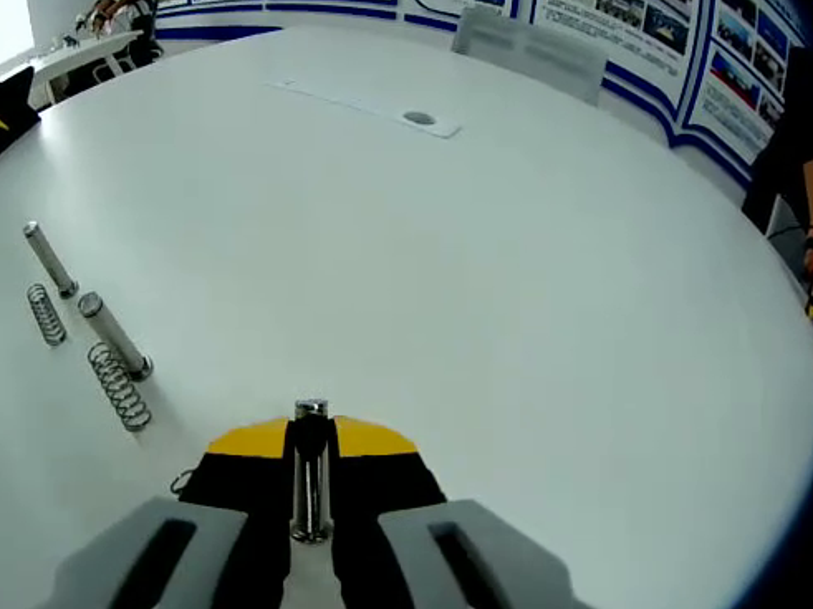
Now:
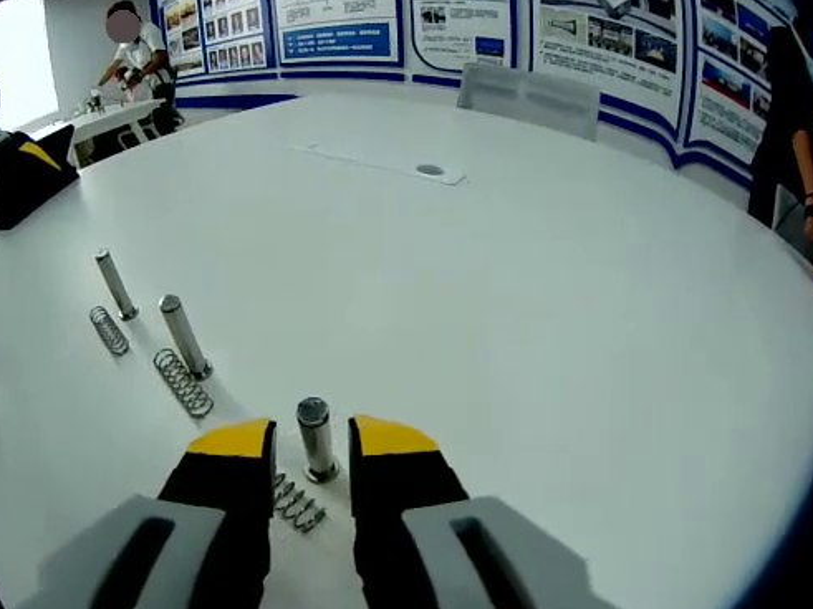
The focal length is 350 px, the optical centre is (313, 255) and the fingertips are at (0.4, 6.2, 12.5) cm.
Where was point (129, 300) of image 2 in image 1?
[67, 275]
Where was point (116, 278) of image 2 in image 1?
[50, 254]
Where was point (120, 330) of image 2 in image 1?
[57, 313]
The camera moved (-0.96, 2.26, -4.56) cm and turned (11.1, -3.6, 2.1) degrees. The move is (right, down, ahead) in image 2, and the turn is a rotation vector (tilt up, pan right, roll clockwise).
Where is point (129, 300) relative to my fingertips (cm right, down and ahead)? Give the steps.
Match in image 1: (67, 275)
Lens distortion: significant, but it mostly cancels in the depth
Without the rotation = (67, 275) rotated by (-11.1, 3.6, -2.1) degrees = (93, 351)
Shift in y = 351 − 300 = 51 px
Pixels from centre = 351 − 255 = 96 px
Depth = (focal length × move down − pixels from centre × move ahead) ÷ shift = (350 × 2.26 − 96 × (-4.56)) ÷ 51 = (791 − (-437.76)) ÷ 51 = 1228.76 ÷ 51 = 24.1 cm
Right of the camera ≈ -14.1 cm
Down from the camera ≈ 3.4 cm
Offset = (right, down, depth) − fingertips = (-14.1, 3.4, 24.1) − (0.4, 6.2, 12.5) = (-14.5, -2.8, 11.6) cm
Would the fingertips close on that exact spot? no
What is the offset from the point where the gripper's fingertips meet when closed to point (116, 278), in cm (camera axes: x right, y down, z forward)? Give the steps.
Match in image 1: (50, 254)
Lens distortion: significant, but it mostly cancels in the depth
Without the rotation = (50, 254) rotated by (-11.1, 3.6, -2.1) degrees = (79, 330)
Shift in y = 330 − 278 = 52 px
Pixels from centre = 330 − 255 = 75 px
Depth = (focal length × move down − pixels from centre × move ahead) ÷ shift = (350 × 2.26 − 75 × (-4.56)) ÷ 52 = (791 − (-342)) ÷ 52 = 1133 ÷ 52 = 21.8 cm
Right of the camera ≈ -13.9 cm
Down from the camera ≈ 1.6 cm
Offset = (right, down, depth) − fingertips = (-13.9, 1.6, 21.8) − (0.4, 6.2, 12.5) = (-14.3, -4.6, 9.3) cm
Would the fingertips close on that exact spot? no
